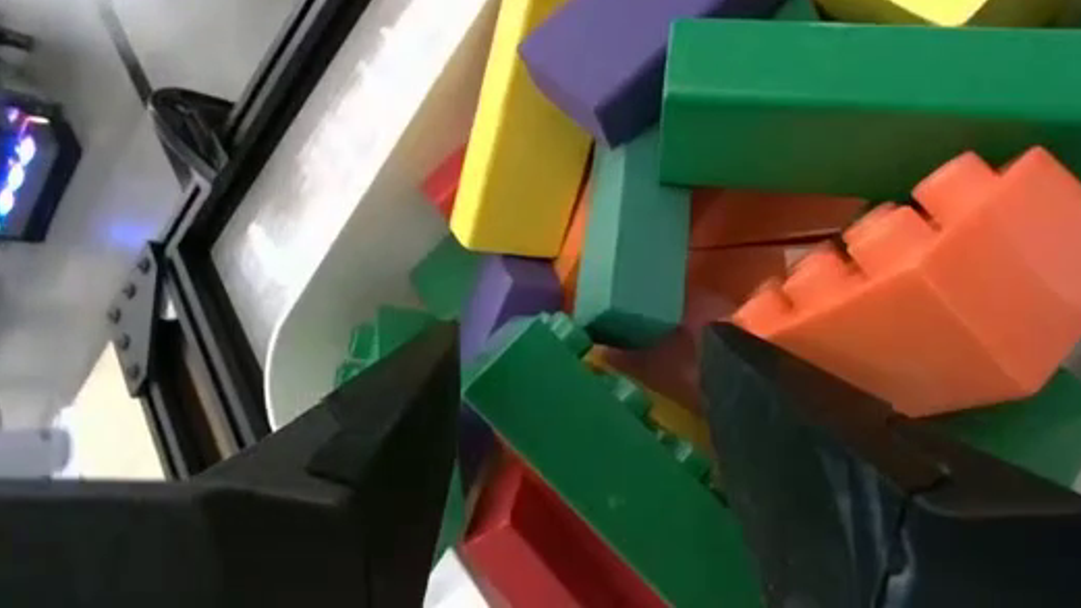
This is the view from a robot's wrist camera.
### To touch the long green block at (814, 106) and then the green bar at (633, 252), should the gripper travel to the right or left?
left

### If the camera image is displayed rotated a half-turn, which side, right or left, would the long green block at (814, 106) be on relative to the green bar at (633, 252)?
left

